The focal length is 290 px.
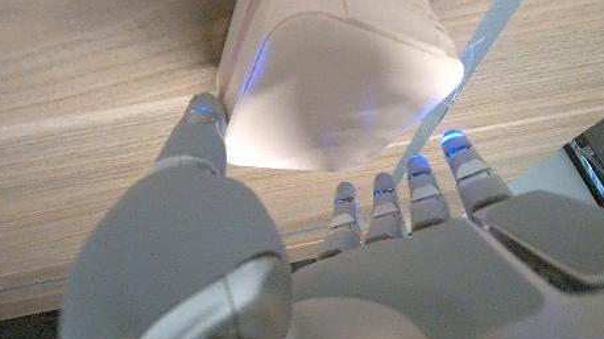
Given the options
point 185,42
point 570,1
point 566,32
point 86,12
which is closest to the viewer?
point 86,12

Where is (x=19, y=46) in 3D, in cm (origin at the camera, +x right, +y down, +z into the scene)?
(-12.7, -5.0, 12.9)

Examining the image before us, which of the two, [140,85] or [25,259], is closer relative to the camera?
[140,85]

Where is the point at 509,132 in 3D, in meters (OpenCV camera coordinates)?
(0.215, -0.035, 0.306)

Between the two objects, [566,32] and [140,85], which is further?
[566,32]

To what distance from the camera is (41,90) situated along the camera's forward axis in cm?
15.0

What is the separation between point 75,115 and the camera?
168mm

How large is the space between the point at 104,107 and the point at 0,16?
0.06m

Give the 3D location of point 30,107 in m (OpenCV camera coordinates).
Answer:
(-0.148, -0.031, 0.157)

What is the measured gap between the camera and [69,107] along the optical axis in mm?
162

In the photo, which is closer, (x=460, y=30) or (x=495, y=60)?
(x=460, y=30)

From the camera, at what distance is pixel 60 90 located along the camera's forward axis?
152mm

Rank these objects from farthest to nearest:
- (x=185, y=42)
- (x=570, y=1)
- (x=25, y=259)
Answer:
(x=25, y=259)
(x=570, y=1)
(x=185, y=42)

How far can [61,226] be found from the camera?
28.0 centimetres

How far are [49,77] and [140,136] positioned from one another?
0.190 ft

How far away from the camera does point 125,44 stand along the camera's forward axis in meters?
0.14

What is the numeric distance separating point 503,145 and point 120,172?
0.38 m

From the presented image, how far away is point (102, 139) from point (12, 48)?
0.07 meters

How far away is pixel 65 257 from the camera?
1.148 ft

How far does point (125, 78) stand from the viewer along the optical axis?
15.4 centimetres

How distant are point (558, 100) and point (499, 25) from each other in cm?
14.8

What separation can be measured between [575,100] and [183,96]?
0.34 m

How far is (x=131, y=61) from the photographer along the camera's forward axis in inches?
5.74
